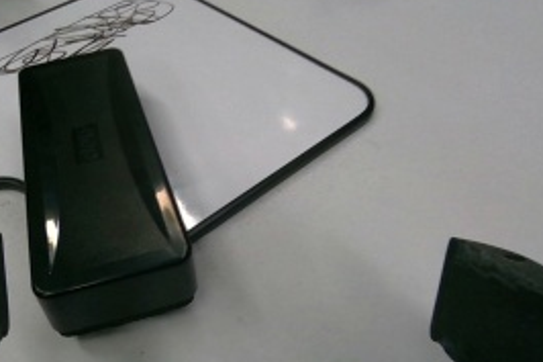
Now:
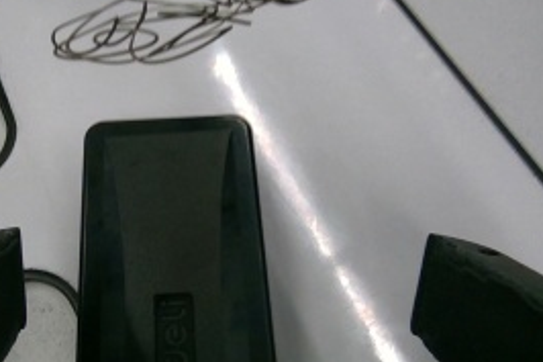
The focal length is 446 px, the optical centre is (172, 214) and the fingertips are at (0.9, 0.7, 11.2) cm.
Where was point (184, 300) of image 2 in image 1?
[91, 128]
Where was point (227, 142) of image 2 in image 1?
[108, 60]
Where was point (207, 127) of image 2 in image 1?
[93, 55]
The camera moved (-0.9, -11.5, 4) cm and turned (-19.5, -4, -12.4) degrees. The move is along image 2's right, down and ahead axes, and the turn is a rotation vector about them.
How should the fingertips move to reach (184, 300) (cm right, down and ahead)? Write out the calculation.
Match in image 1: (91, 128)
Lens distortion: small
Without the rotation = (91, 128) rotated by (19.5, 4, 12.4) degrees = (155, -60)
Shift in y = -60 - 300 = -360 px
Pixels from centre = -60 - 214 = -274 px
Depth = (focal length * move down - pixels from centre * move ahead) / shift = (446 * (-11.5) - (-274) * 4) / (-360) = (-5129 - (-1096)) / (-360) = -4033 / (-360) = 11.2 cm
Right of the camera = (x - centre x) * depth / focal length = (184 - 172) * 11.2 / 446 = 0.3 cm
Down from the camera = (y - centre y) * depth / focal length = (300 - 214) * 11.2 / 446 = 2.2 cm
Offset = (right, down, depth) - fingertips = (0.3, 2.2, 11.2) - (0.9, 0.7, 11.2) = (-0.6, 1.5, 0.0) cm
Between the fingers? maybe
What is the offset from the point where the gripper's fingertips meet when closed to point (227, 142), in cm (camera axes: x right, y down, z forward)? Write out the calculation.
Match in image 1: (108, 60)
Lens distortion: small
Without the rotation = (108, 60) rotated by (19.5, 4, 12.4) degrees = (190, -148)
Shift in y = -148 - 142 = -290 px
Pixels from centre = -148 - 214 = -362 px
Depth = (focal length * move down - pixels from centre * move ahead) / shift = (446 * (-11.5) - (-362) * 4) / (-290) = (-5129 - (-1448)) / (-290) = -3681 / (-290) = 12.7 cm
Right of the camera = (x - centre x) * depth / focal length = (227 - 172) * 12.7 / 446 = 1.6 cm
Down from the camera = (y - centre y) * depth / focal length = (142 - 214) * 12.7 / 446 = -2.1 cm
Offset = (right, down, depth) - fingertips = (1.6, -2.1, 12.7) - (0.9, 0.7, 11.2) = (0.7, -2.8, 1.5) cm
Between the fingers? no
